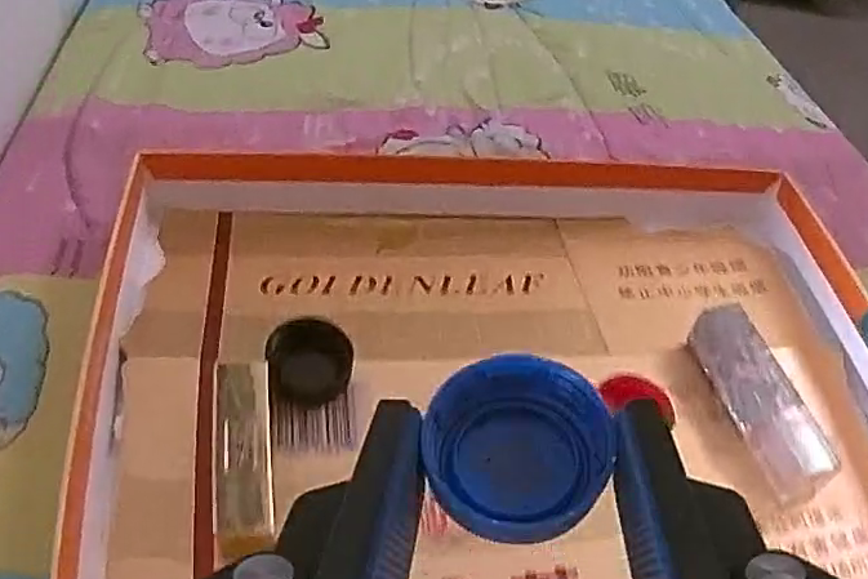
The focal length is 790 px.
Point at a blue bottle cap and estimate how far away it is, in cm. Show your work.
Position in the image: (520, 436)
Edge pixels: (518, 355), (518, 543)
Apparent size = 543 − 355 = 188 px
True size ≈ 2.9 cm
Depth = focal length × true size ÷ apparent size = 790 × 2.9 ÷ 188 = 12.2 cm
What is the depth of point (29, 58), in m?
0.377
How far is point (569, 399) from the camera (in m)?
0.122
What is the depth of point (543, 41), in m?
0.508
